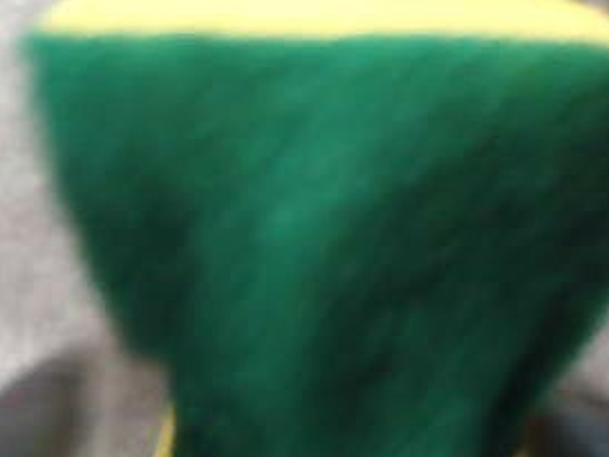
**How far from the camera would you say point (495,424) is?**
Approximately 114 mm

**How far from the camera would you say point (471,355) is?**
Approximately 112 mm

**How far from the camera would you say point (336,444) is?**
Approximately 111 mm

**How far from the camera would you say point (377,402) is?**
Approximately 111 mm

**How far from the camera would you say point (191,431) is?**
Approximately 116 mm

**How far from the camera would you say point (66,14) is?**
Approximately 134 mm

